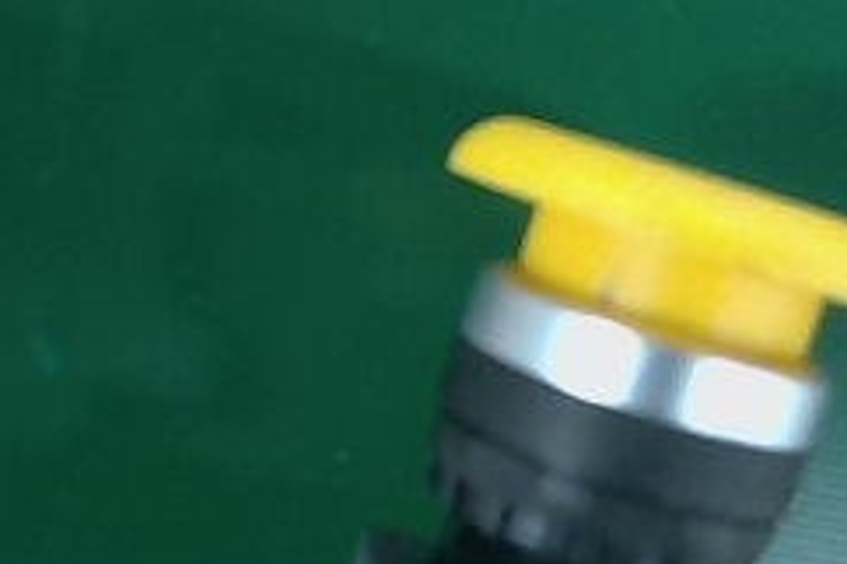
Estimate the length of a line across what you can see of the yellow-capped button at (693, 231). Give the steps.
Physical span ≈ 1.2 cm
Endpoints: (661, 332), (712, 176)
Span in pixels = sqrt((712 - 661)^2 + (332 - 176)^2) = 164 px
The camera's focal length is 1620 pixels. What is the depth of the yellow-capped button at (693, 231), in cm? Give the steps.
Distance from the camera = focal length * physical span / span in pixels = 1620 * 1.2 / 164 = 11.9 cm
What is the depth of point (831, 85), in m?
0.17
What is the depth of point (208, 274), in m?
0.16
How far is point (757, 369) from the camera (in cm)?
12.0
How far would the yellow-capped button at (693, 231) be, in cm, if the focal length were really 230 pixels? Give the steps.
Distance from the camera = focal length * physical span / span in pixels = 230 * 1.2 / 164 = 1.7 cm
